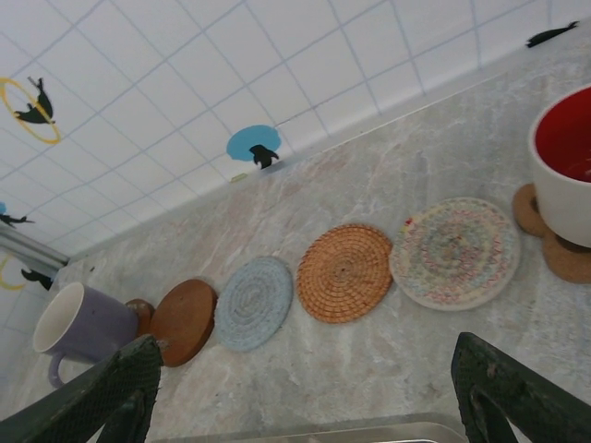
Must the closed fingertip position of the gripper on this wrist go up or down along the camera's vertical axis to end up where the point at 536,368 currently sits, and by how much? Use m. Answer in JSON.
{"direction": "down", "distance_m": 0.063}

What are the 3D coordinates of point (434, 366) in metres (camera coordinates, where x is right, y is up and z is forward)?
(0.103, -0.110, 0.273)

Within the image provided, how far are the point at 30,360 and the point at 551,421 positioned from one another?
78.3 cm

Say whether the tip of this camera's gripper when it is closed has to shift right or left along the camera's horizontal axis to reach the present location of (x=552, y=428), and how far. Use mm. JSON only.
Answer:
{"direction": "right", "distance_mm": 39}

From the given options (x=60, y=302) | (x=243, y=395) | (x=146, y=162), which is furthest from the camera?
(x=146, y=162)

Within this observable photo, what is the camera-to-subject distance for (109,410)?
7.2 centimetres

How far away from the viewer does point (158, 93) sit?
48.2 cm

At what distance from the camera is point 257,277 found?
0.418 metres

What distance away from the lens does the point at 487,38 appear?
0.414m

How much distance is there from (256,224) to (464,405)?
16.10 inches

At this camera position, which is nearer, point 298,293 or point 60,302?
point 298,293

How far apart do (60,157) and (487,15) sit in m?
0.630

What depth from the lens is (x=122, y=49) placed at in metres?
0.435

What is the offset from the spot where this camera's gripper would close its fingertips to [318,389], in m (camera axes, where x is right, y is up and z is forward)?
(0.015, -0.111, 0.218)

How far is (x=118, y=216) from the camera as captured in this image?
2.269 ft

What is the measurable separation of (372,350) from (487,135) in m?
0.240

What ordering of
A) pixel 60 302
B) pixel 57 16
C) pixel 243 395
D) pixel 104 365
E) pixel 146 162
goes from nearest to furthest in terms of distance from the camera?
pixel 104 365
pixel 243 395
pixel 57 16
pixel 60 302
pixel 146 162

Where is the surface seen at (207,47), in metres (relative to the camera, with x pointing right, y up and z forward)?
(-0.110, 0.210, 0.431)

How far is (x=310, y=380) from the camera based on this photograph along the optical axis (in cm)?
32.1

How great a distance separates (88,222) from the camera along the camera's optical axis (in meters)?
0.709

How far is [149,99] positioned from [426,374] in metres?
0.466

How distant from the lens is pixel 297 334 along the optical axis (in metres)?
0.354

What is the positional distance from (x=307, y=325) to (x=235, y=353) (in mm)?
91

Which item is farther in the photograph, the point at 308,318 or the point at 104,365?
the point at 308,318

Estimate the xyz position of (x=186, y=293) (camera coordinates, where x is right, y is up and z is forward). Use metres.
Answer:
(-0.144, -0.091, 0.465)

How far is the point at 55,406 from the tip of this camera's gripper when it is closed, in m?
0.055
